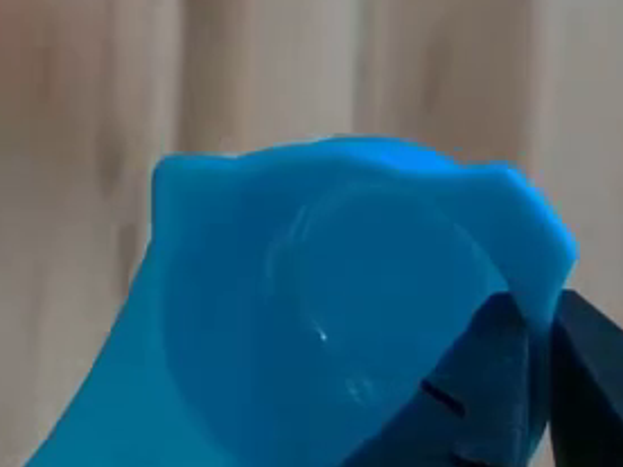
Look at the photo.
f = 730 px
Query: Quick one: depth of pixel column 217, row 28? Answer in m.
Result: 0.189
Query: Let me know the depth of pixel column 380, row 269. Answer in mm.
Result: 122
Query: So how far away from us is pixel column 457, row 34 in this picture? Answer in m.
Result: 0.178
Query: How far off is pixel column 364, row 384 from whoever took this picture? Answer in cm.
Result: 12.3
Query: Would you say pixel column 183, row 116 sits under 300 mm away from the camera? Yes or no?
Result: Yes.
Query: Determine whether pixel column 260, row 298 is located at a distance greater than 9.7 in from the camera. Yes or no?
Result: No.
